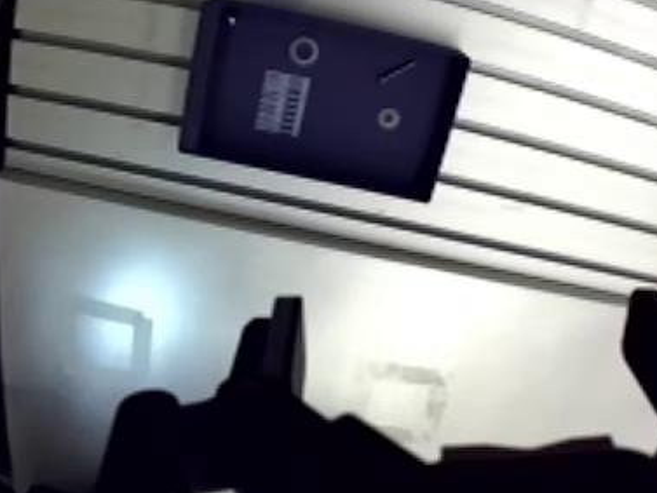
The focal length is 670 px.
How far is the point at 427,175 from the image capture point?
545 millimetres

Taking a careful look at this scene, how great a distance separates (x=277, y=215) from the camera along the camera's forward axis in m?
0.58

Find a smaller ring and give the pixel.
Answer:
(391, 117)

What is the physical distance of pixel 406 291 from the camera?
60.4cm

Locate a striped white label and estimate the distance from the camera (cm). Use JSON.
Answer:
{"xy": [283, 107], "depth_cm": 53.2}

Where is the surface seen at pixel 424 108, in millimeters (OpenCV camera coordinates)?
(78, -112, 533)

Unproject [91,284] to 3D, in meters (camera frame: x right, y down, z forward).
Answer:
(-0.222, 0.036, 0.599)

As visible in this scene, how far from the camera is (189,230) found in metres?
0.57

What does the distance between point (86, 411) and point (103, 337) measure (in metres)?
0.10

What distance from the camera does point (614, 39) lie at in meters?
0.51

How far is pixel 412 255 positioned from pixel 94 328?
0.31 meters

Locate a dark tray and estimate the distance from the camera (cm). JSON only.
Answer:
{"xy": [347, 159], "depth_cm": 55.1}

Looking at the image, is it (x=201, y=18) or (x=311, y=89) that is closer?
(x=201, y=18)

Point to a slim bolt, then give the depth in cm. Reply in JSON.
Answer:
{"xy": [396, 68], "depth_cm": 51.8}

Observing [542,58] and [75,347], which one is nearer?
[542,58]

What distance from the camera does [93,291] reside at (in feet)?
1.98

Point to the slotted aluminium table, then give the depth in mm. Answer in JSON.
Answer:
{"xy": [628, 159], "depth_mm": 554}

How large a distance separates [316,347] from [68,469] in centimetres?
34.3

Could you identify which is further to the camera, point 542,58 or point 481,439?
point 481,439

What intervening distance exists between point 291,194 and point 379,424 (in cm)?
25.9

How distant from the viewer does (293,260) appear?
1.934 ft

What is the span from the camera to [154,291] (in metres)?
0.60
